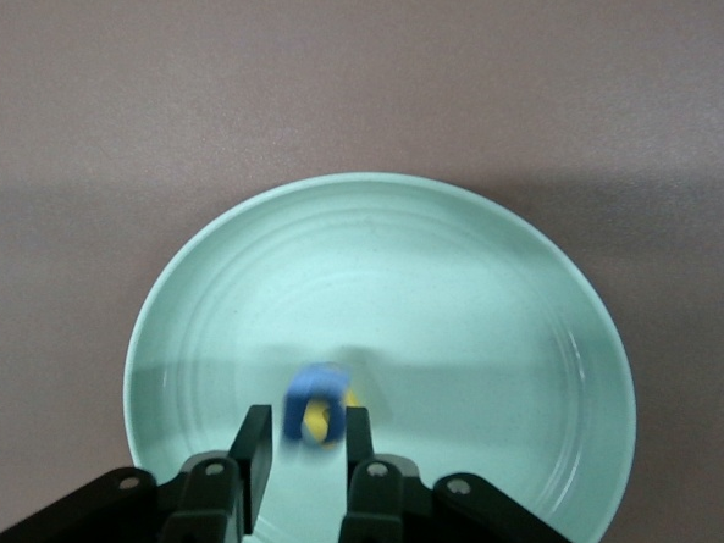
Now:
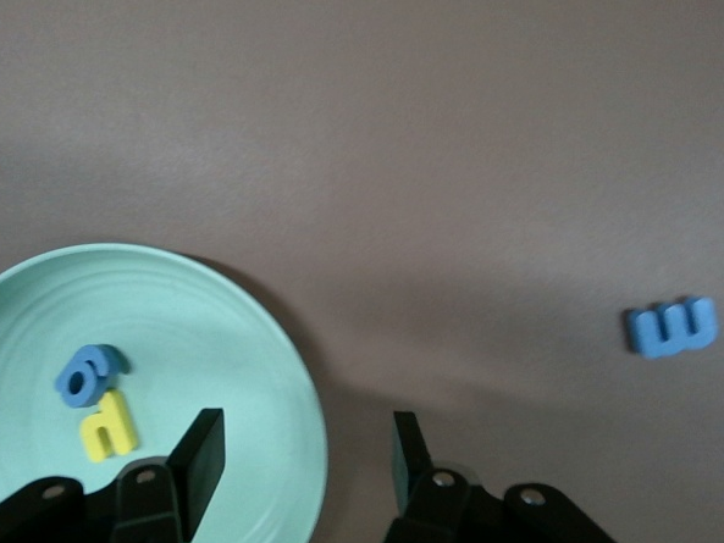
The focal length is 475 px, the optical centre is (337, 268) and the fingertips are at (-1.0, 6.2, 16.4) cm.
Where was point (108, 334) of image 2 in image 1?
[302, 301]
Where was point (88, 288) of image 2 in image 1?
[268, 251]
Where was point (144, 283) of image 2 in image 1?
[332, 228]
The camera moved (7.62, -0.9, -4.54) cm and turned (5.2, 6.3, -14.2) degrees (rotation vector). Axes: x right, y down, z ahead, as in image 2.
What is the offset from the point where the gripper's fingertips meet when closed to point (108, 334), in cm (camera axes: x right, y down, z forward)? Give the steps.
Match in image 1: (302, 301)
Lens distortion: small
With the camera's turn undone = (302, 301) rotated by (-5.2, -6.3, 14.2) degrees = (236, 329)
Parallax in x = 236 - 108 = 128 px
Pixels from centre = 236 - 337 = -101 px
Depth = (focal length * move right - pixels from centre * move ahead) / parallax = (475 * 7.62 - (-101) * (-4.54)) / 128 = (3619.5 - 458.54) / 128 = 3160.96 / 128 = 24.7 cm
Right of the camera = (x - centre x) * depth / focal length = (108 - 337) * 24.7 / 475 = -11.9 cm
Down from the camera = (y - centre y) * depth / focal length = (334 - 268) * 24.7 / 475 = 3.4 cm
Offset = (right, down, depth) - fingertips = (-11.9, 3.4, 24.7) - (-1.0, 6.2, 16.4) = (-10.9, -2.8, 8.3) cm
Would the fingertips close on that exact spot? no
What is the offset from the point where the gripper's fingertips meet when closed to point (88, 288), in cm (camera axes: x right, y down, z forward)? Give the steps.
Match in image 1: (268, 251)
Lens distortion: small
With the camera's turn undone = (268, 251) rotated by (-5.2, -6.3, 14.2) degrees = (215, 271)
Parallax in x = 215 - 88 = 127 px
Pixels from centre = 215 - 337 = -122 px
Depth = (focal length * move right - pixels from centre * move ahead) / parallax = (475 * 7.62 - (-122) * (-4.54)) / 127 = (3619.5 - 553.88) / 127 = 3065.62 / 127 = 24.1 cm
Right of the camera = (x - centre x) * depth / focal length = (88 - 337) * 24.1 / 475 = -12.6 cm
Down from the camera = (y - centre y) * depth / focal length = (288 - 268) * 24.1 / 475 = 1.0 cm
Offset = (right, down, depth) - fingertips = (-12.6, 1.0, 24.1) - (-1.0, 6.2, 16.4) = (-11.6, -5.2, 7.7) cm
Would the fingertips close on that exact spot? no
